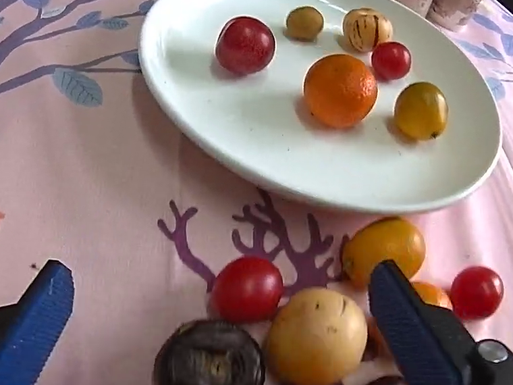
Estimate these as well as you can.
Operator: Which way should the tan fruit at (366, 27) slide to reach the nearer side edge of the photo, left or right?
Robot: Right
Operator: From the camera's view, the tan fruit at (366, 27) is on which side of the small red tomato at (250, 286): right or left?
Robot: Right
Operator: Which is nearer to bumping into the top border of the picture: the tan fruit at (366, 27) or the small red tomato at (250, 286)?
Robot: The tan fruit
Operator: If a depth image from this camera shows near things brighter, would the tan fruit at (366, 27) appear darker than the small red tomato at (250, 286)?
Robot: Yes
